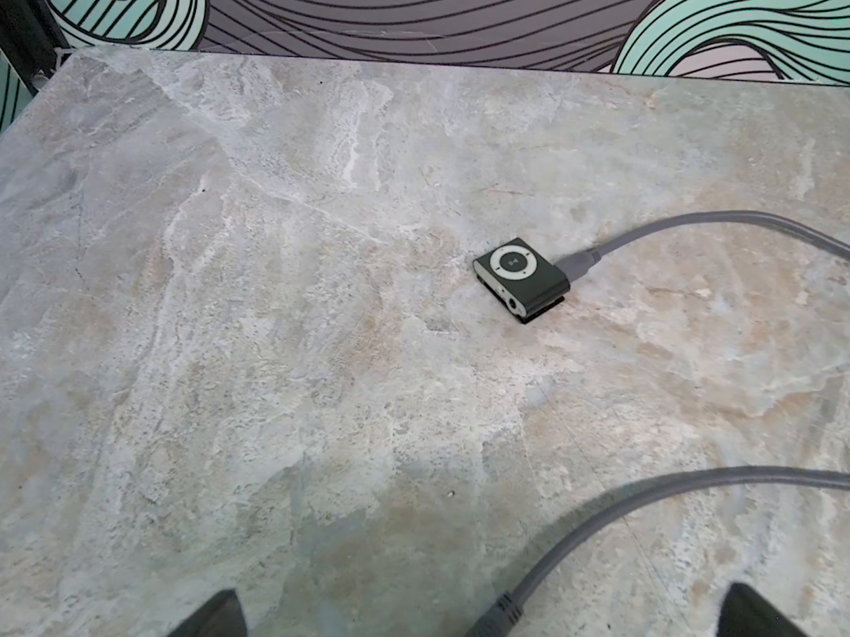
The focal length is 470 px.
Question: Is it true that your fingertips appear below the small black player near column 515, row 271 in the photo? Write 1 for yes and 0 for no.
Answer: 1.

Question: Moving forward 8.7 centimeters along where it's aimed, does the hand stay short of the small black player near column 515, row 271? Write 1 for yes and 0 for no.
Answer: 1

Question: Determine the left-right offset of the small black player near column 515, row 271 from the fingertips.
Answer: Something like 1.7 centimeters right.

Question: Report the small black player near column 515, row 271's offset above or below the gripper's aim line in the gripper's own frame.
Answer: Moving 1.0 centimeters up aligns it.

